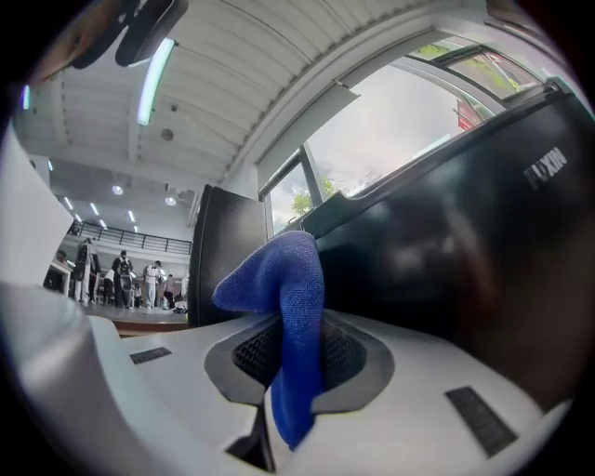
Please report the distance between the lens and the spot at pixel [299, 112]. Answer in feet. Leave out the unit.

5.1

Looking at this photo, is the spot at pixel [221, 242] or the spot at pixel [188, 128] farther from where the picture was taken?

spot at pixel [188, 128]

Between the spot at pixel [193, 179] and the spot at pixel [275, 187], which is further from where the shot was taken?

spot at pixel [193, 179]

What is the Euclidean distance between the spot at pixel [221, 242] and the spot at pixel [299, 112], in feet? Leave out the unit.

6.7

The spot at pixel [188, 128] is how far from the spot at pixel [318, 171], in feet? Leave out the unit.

7.6

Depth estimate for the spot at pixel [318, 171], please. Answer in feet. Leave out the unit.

4.3

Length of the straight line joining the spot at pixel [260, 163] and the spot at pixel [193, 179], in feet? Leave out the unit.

5.2

